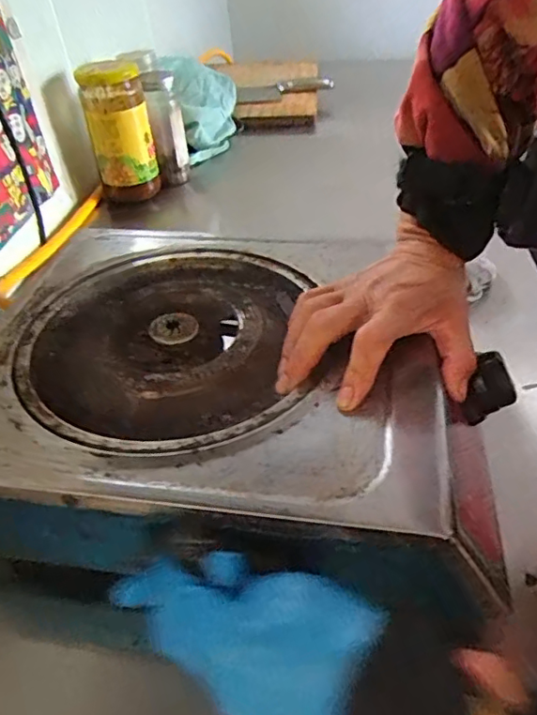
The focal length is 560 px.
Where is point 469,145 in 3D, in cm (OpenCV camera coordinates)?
(12.7, -13.4, 35.7)

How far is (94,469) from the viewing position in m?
0.312

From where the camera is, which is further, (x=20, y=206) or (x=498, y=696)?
(x=20, y=206)

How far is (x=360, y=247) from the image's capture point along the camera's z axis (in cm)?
47.6

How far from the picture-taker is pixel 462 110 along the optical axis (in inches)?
13.80

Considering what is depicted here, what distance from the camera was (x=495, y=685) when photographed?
0.213 m

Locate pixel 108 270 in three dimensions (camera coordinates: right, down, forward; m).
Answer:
(-0.135, -0.073, 0.477)

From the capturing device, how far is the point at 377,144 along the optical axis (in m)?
1.148

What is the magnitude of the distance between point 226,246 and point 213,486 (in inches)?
10.00

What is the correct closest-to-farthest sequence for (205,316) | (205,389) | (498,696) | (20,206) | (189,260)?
(498,696)
(205,389)
(205,316)
(189,260)
(20,206)

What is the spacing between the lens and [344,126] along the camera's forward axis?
111.4 cm

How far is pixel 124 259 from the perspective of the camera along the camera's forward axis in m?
0.490

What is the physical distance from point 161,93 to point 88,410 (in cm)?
58.2

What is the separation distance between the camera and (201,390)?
1.190 ft

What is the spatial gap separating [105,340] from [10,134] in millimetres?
403

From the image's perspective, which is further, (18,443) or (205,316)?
(205,316)

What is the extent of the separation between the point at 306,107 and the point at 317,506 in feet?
3.198

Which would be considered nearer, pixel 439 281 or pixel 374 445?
pixel 374 445

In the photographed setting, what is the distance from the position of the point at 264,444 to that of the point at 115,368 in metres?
0.124

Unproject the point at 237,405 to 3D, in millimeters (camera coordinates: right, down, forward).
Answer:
(-20, 31, 363)

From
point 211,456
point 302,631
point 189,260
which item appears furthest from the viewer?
point 189,260

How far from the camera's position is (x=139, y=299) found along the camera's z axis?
44.2cm

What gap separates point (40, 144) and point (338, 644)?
0.697 m
